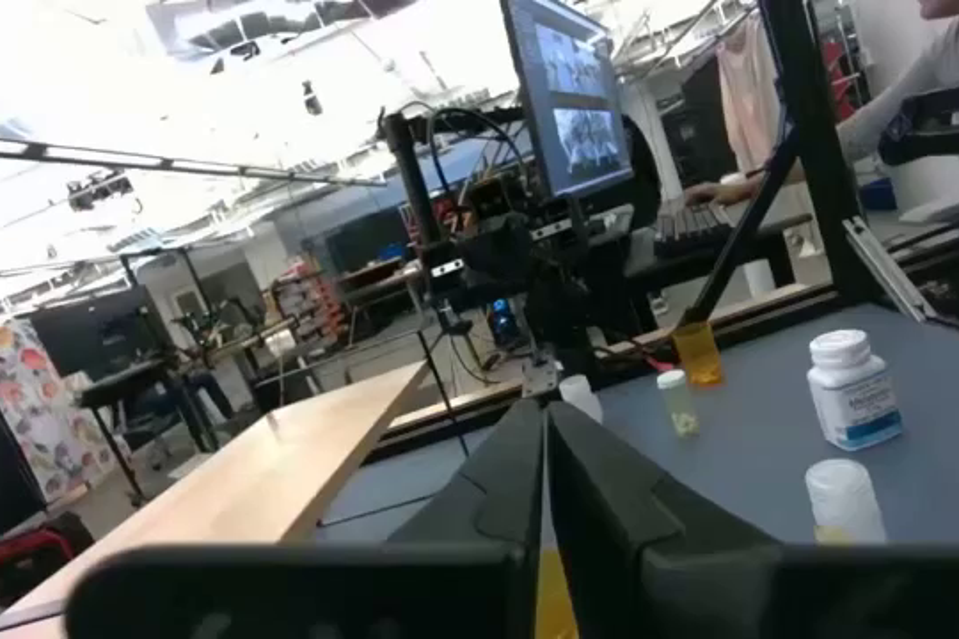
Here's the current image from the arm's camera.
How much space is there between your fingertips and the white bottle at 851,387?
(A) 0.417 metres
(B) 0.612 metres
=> (A)
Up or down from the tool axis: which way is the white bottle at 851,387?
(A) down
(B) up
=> (A)
